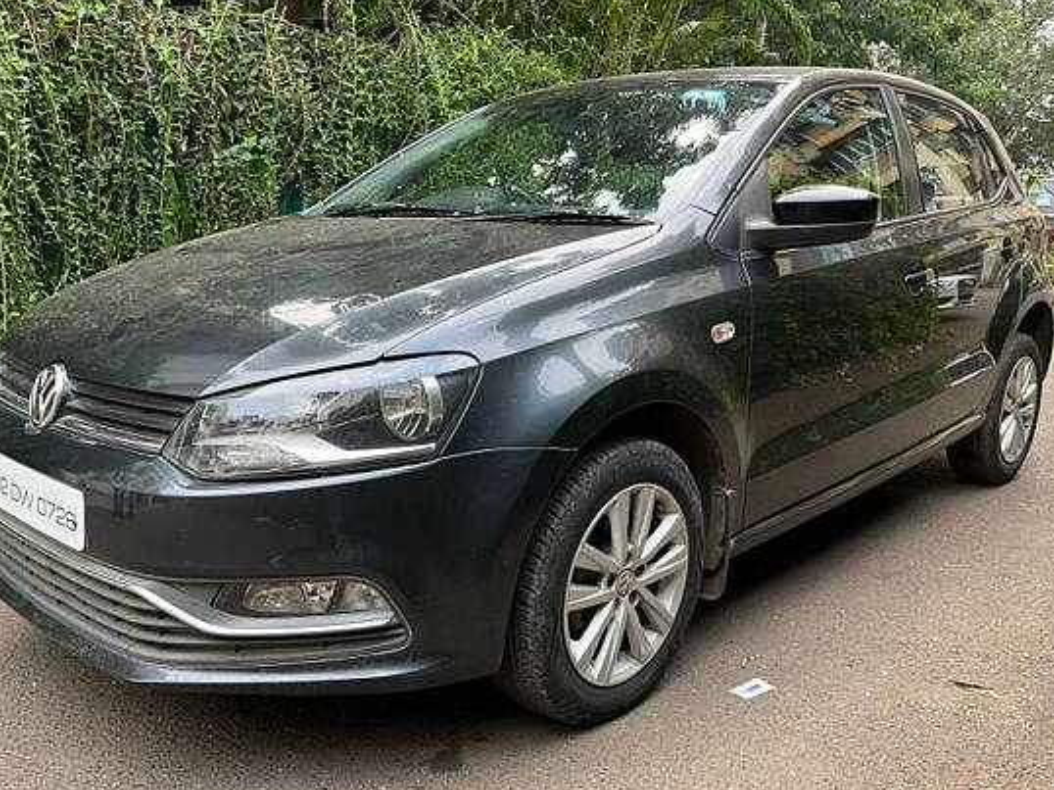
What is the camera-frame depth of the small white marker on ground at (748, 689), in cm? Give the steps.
Edge pixels: (734, 696), (769, 682)
Physical span parallel to the image plane: about 10.4 cm
Span in pixels = sqrt((769 - 734)^2 + (696 - 682)^2) = 38 px
Focal length: about 1120 px
Depth = focal length * physical span / span in pixels = 1120 * 10.4 / 38 = 306.5 cm
